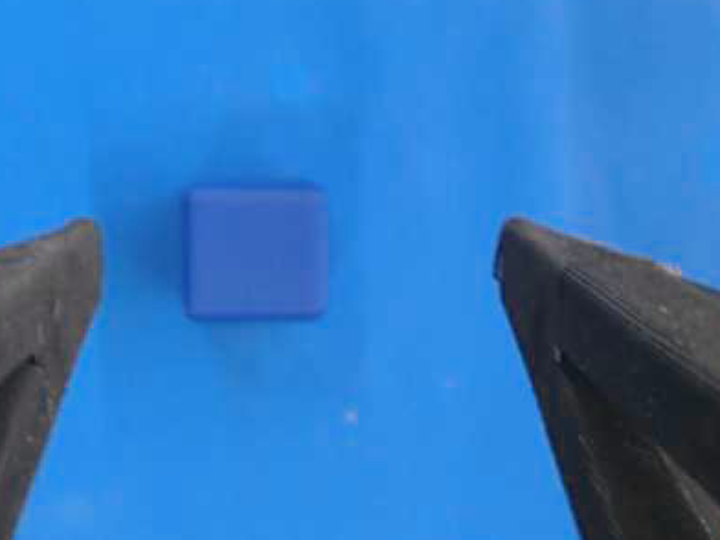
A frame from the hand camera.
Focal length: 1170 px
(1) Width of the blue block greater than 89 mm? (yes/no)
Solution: No
